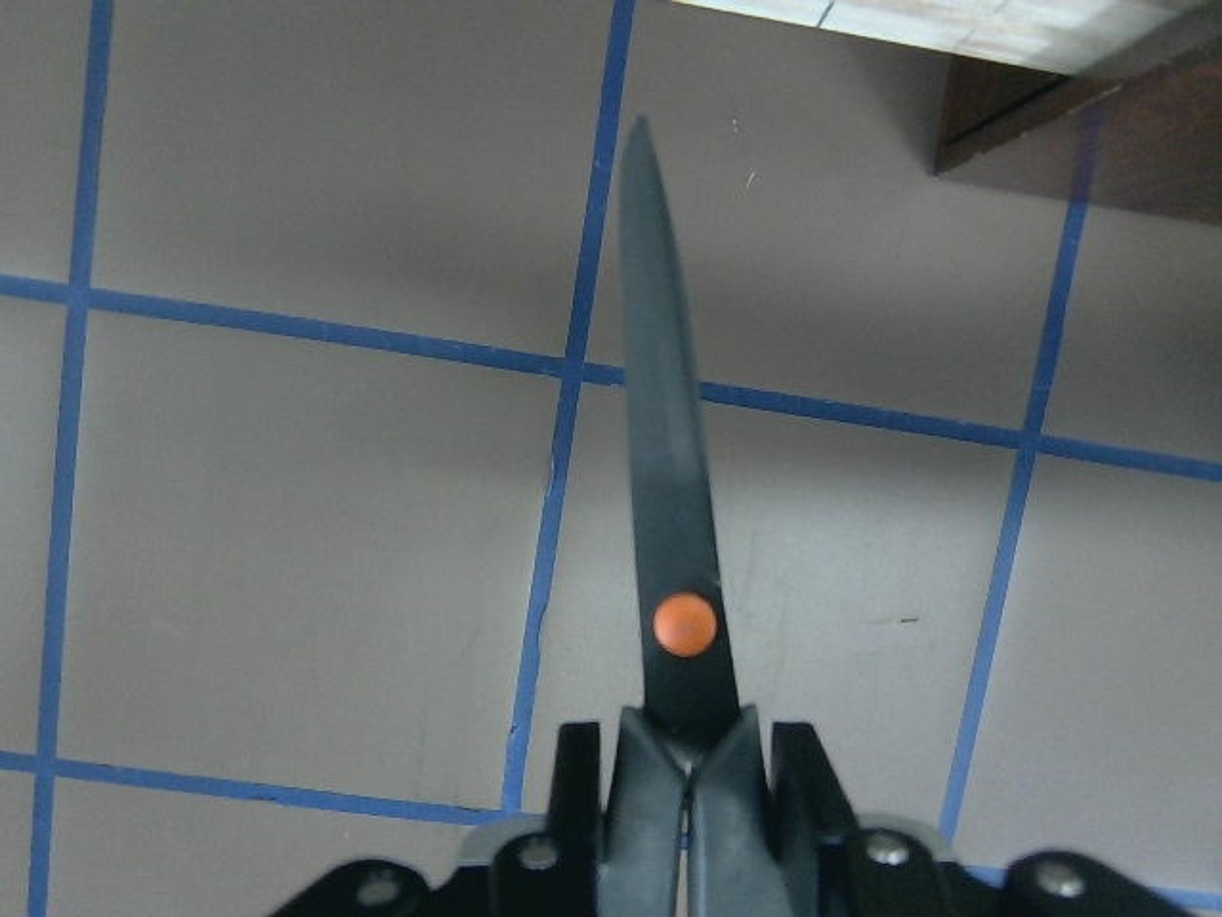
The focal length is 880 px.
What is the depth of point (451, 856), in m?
0.471
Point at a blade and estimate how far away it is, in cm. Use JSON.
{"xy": [690, 688], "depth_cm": 14.7}
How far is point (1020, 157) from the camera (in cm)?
37.5
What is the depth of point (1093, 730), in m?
0.483
